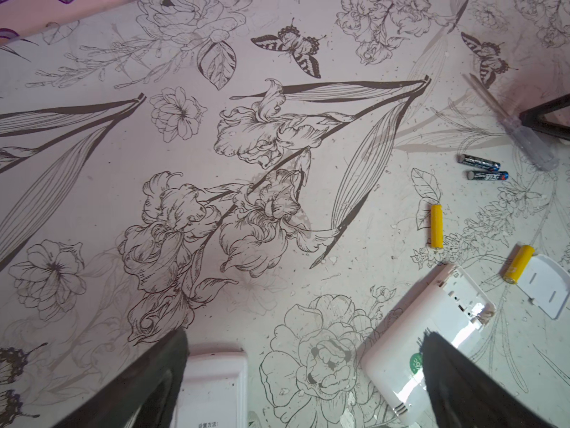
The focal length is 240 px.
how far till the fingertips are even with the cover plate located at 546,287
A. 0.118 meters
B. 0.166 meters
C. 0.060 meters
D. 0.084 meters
A
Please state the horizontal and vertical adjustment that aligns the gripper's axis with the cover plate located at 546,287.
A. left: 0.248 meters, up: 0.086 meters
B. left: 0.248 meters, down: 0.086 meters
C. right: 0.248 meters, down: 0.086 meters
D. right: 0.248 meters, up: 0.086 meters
C
